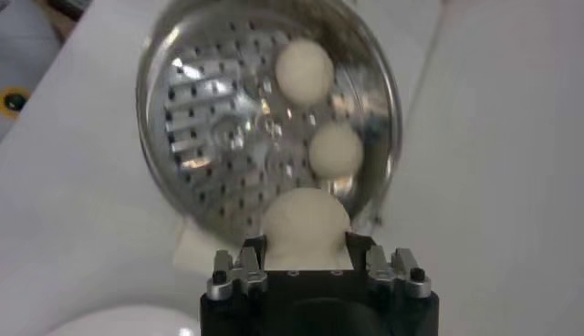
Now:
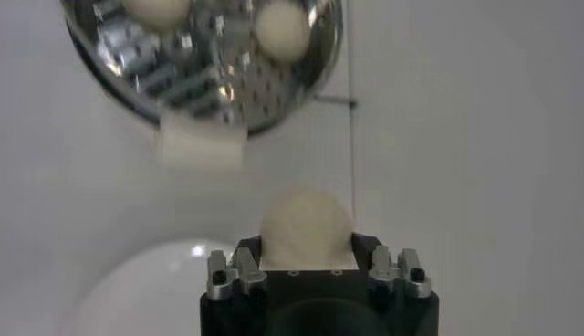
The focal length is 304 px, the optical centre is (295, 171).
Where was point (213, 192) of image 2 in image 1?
hidden
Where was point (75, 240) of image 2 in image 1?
[64, 261]
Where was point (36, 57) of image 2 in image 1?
[107, 80]
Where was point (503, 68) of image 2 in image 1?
[539, 267]
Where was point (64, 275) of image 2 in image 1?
[38, 293]
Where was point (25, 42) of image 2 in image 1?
[104, 65]
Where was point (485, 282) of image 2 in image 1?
out of view
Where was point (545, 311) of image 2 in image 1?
out of view
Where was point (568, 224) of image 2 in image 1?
out of view
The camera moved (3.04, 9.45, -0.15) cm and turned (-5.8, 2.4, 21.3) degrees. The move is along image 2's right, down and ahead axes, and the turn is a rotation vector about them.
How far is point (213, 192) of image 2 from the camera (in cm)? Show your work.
In image 1: hidden, so can't triangulate
Depth by eye ≈ 49.7 cm
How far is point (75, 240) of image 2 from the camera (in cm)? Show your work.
In image 1: (64, 261)
Lens distortion: small
Corrected for the turn = (64, 261) rotated by (5.8, -2.4, -21.3) degrees = (96, 310)
Disparity in y = 310 - 240 = 70 px
Pixels from centre = 310 - 171 = 139 px
Depth = (focal length * move down - pixels from centre * move ahead) / disparity = (304 * 9.45 - 139 * (-0.15)) / 70 = (2872.8 - (-20.85)) / 70 = 2893.65 / 70 = 41.3 cm
